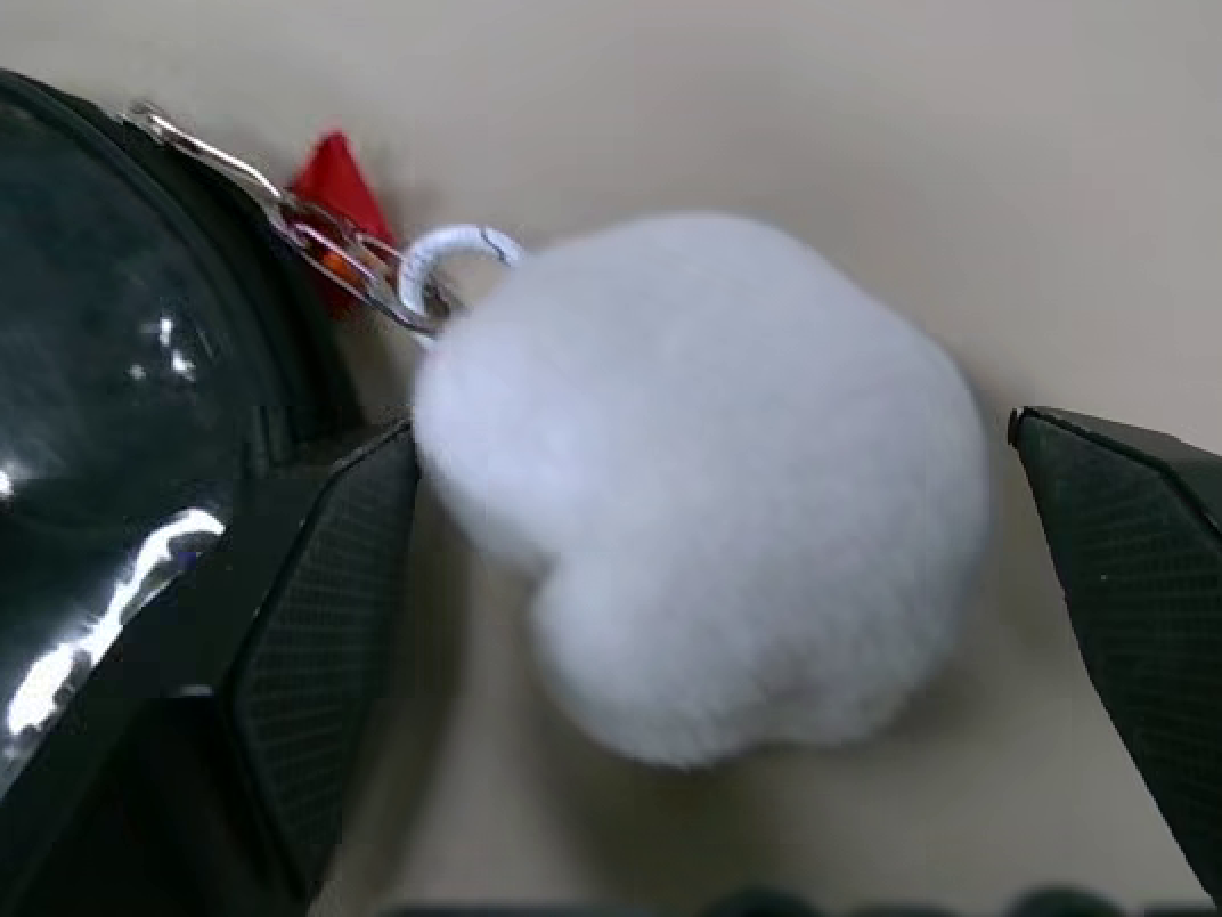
[request] What would you say the width of the fluffy white ball is?
[reply] About 4.8 centimeters
[request] Tell me the distance from the viewpoint to the fluffy white ball.
[reply] About 8.1 centimeters
